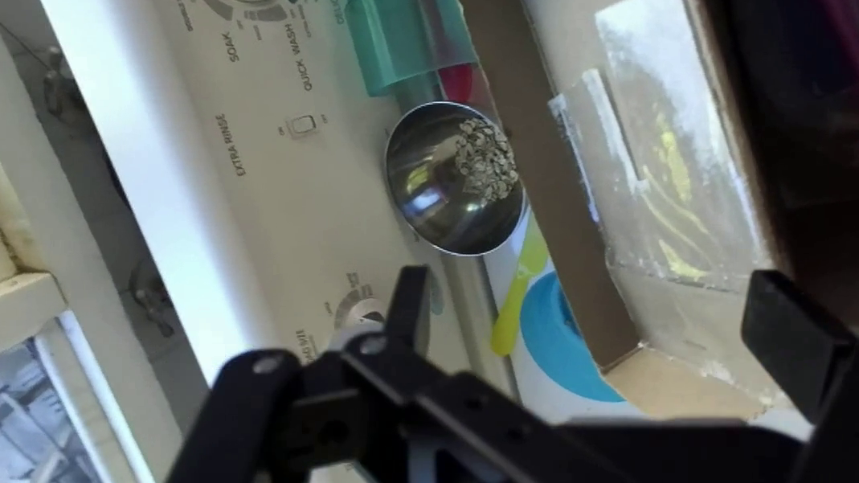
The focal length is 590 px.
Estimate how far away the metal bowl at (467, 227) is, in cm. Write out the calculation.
True span ≈ 12.1 cm
Opposite edges: (417, 107), (485, 253)
Span in the image = √((485 - 417)² + (253 - 107)²) = 161 px
Distance from the camera = focal length · true span / span in the image = 590 · 12.1 / 161 = 44.3 cm
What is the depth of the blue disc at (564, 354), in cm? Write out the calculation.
True span ≈ 9.9 cm
Opposite edges: (529, 289), (588, 398)
Span in the image = √((588 - 529)² + (398 - 289)²) = 124 px
Distance from the camera = focal length · true span / span in the image = 590 · 9.9 / 124 = 47.1 cm
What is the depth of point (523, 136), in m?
0.28
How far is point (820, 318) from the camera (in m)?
0.13
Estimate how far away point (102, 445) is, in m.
0.56
